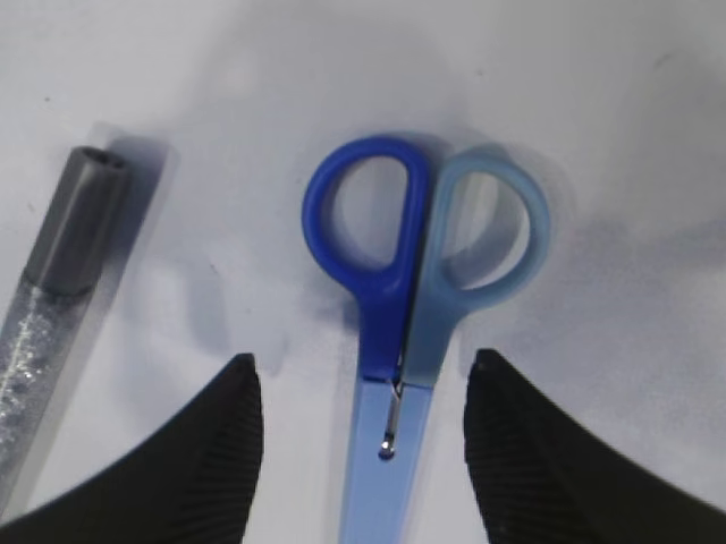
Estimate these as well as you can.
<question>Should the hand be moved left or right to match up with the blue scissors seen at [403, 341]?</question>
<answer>I'm going with right.</answer>
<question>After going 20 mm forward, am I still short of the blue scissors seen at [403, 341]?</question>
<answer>No</answer>
